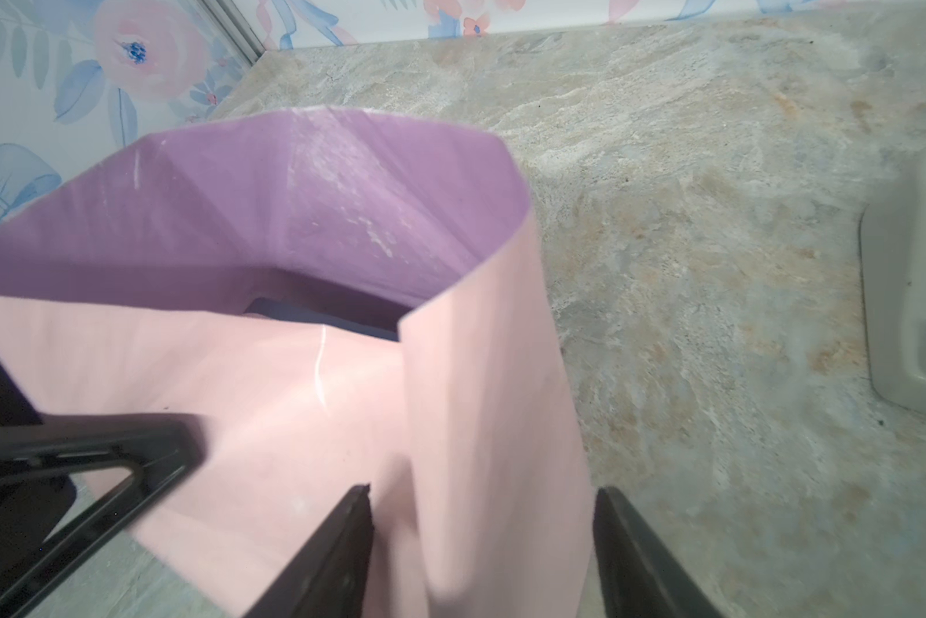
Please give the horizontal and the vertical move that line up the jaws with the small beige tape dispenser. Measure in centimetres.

right: 20.6 / up: 2.9

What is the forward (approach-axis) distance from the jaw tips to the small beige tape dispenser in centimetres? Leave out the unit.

10.9

